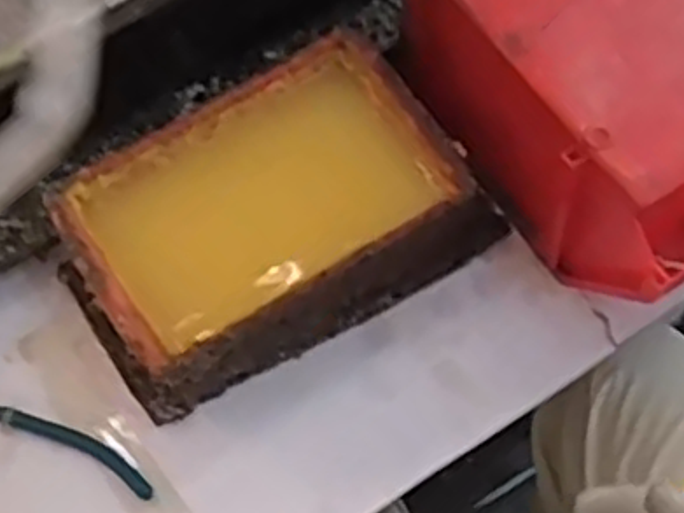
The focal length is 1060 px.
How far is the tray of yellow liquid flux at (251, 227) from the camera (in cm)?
59.2
